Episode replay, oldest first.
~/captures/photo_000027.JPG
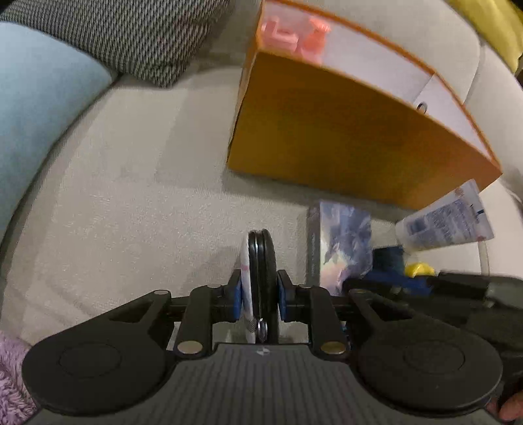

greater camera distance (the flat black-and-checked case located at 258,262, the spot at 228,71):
the spot at 228,71
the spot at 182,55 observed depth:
21.8 cm
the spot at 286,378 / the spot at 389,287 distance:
12.8 cm
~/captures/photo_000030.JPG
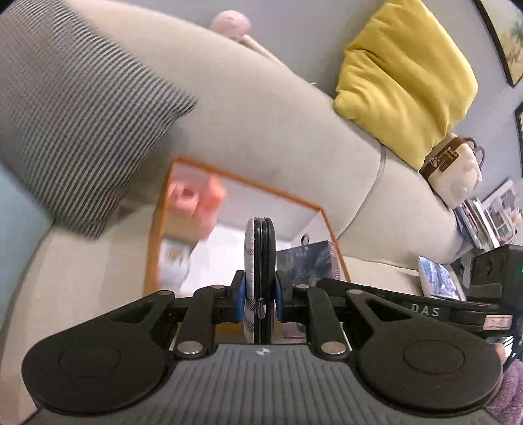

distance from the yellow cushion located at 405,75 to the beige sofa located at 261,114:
34.7 cm
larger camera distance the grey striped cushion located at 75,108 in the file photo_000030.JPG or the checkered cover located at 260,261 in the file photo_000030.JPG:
the grey striped cushion
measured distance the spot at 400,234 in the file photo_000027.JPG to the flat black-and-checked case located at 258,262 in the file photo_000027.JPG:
18.5 cm
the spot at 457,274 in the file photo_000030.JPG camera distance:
104.3 cm
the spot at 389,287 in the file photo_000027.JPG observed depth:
14.7 cm
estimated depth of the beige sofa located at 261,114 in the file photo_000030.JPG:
36.2 cm
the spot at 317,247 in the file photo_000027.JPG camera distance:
19.5 cm
